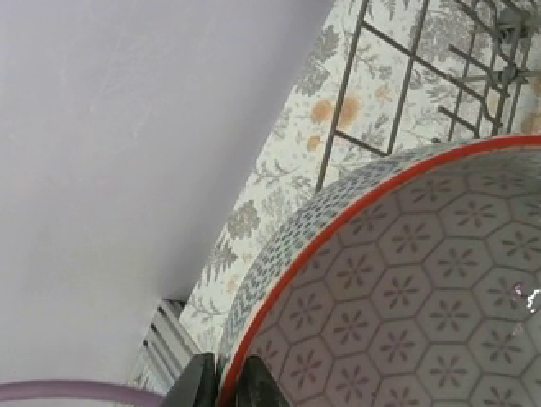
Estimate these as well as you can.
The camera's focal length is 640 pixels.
Input: Distance from the surface at column 212, row 391 to the surface at column 287, row 66? (Unit: mm)
Output: 791
Input: In three-dimensional space, how far apart are the surface at column 428, row 279 and the surface at column 235, row 207? (Unit: mm)
Output: 690
Input: What's the range from the camera to the surface at column 212, row 391? (Unit: mm)
Output: 116
Input: In three-dimensional space, how far apart are the surface at column 246, row 248 and the surface at column 2, row 84? (Unit: mm)
Output: 347
